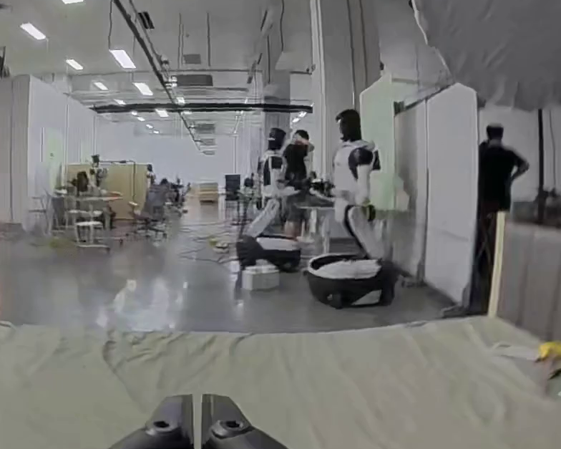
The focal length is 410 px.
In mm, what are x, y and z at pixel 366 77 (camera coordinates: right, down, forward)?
(1429, -2311, 6235)

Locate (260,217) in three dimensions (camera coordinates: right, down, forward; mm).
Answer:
(-221, -78, 4476)

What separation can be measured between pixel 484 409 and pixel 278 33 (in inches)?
321.09

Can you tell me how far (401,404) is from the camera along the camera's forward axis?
85.0 centimetres

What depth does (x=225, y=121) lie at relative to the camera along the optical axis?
306.95 inches

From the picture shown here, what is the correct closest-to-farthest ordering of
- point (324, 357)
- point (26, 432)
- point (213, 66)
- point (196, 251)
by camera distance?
point (26, 432), point (324, 357), point (196, 251), point (213, 66)

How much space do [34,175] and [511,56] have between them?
7280 millimetres

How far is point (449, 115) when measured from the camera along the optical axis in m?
3.302

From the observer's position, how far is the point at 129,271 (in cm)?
431.9

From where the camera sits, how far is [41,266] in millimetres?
4222

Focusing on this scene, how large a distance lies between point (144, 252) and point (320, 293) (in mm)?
3010

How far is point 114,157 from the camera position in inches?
288.52

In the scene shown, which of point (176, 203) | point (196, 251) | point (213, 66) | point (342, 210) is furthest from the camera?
point (213, 66)

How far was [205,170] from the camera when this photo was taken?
7665 millimetres

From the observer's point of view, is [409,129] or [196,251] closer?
[409,129]

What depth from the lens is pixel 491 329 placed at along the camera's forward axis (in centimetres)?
129.6

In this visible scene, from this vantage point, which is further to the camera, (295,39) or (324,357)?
(295,39)

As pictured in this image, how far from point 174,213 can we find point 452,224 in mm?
5146

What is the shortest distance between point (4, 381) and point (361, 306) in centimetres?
281.9

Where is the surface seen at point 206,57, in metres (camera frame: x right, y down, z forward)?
(-1.509, -3.645, 8.303)

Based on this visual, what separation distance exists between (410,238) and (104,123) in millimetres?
6127

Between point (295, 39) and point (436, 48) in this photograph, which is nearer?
point (436, 48)

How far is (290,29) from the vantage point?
755.6 cm
